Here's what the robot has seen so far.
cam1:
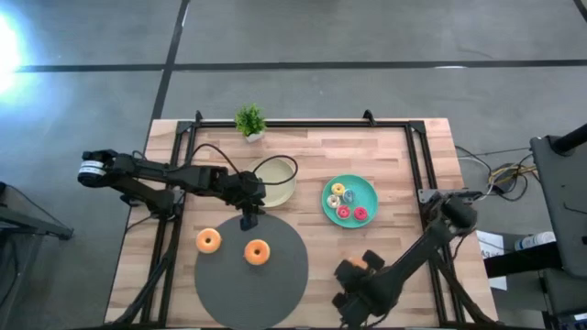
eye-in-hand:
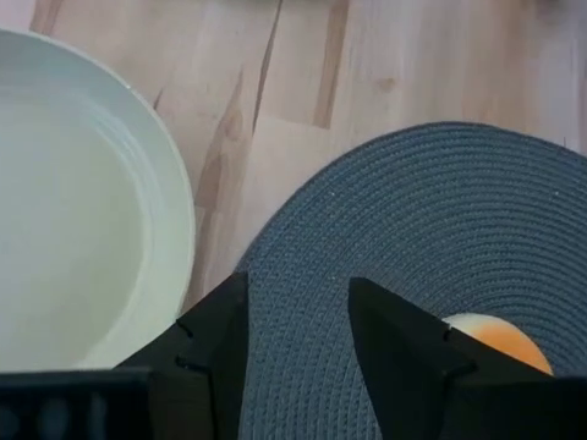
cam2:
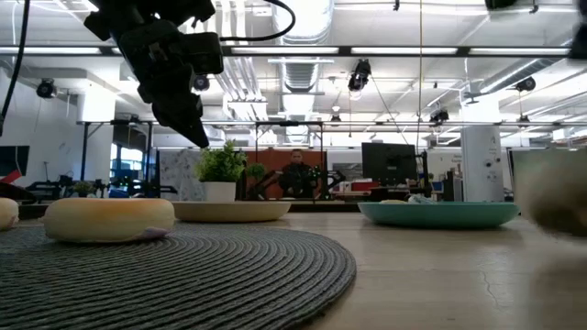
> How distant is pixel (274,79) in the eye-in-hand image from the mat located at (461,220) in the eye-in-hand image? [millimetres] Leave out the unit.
144
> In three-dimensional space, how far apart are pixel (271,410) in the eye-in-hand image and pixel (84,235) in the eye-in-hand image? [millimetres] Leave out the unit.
129
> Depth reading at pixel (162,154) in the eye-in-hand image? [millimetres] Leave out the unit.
198
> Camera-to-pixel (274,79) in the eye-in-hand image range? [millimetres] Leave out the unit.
242
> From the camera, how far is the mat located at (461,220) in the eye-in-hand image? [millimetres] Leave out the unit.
250
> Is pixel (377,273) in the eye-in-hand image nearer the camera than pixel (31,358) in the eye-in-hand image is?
No.
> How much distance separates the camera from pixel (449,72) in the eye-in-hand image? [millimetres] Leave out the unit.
277
